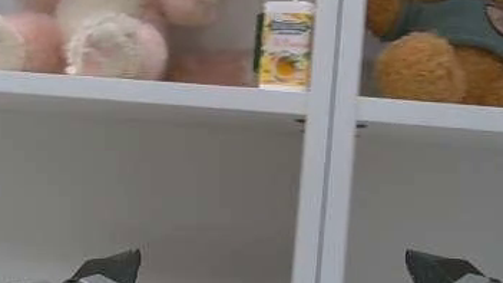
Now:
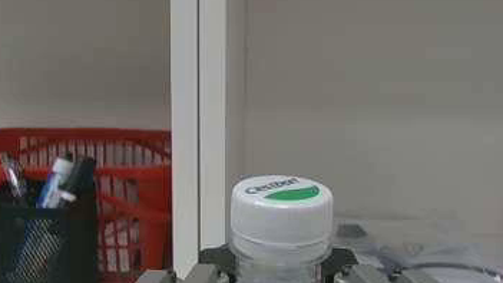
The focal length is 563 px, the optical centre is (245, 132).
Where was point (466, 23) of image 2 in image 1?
out of view
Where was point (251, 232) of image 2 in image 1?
out of view
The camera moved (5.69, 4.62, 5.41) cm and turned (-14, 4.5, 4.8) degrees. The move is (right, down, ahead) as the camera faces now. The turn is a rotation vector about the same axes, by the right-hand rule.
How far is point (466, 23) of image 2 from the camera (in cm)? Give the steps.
Match in image 1: out of view, so can't triangulate
Depth by eye ≈ 59.9 cm
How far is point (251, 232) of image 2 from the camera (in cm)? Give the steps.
Match in image 1: out of view, so can't triangulate
Depth by eye ≈ 17.9 cm
